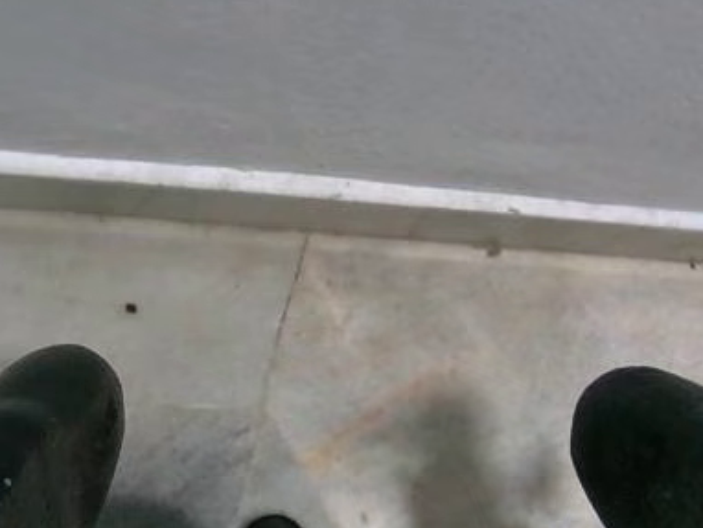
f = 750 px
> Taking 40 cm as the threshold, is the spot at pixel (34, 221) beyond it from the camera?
Yes.
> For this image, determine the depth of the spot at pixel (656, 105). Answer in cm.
50.7 cm.
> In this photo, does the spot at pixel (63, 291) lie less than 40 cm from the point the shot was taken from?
No.
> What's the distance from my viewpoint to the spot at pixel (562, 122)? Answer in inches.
20.7 in.
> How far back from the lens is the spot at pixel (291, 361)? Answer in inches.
26.4 in.
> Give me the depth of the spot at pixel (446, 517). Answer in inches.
25.6 in.
